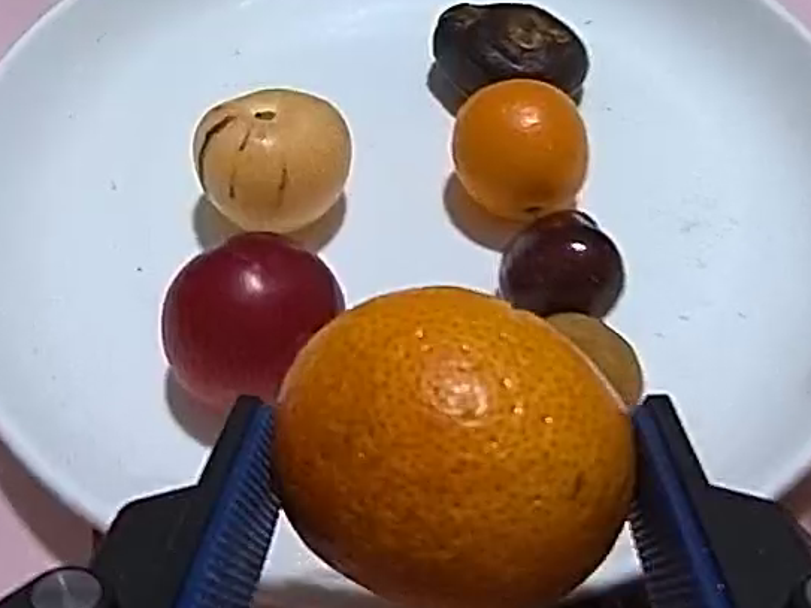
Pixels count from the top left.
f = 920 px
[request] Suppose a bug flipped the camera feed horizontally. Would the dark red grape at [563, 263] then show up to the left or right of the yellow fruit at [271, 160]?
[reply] left
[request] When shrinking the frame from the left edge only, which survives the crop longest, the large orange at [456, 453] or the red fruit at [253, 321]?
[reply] the large orange
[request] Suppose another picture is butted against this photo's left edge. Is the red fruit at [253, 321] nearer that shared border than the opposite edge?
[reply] yes
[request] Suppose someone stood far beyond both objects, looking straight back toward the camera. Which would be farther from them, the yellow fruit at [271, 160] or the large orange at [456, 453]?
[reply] the large orange
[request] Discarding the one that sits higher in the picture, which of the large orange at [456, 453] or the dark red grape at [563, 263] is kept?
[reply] the large orange
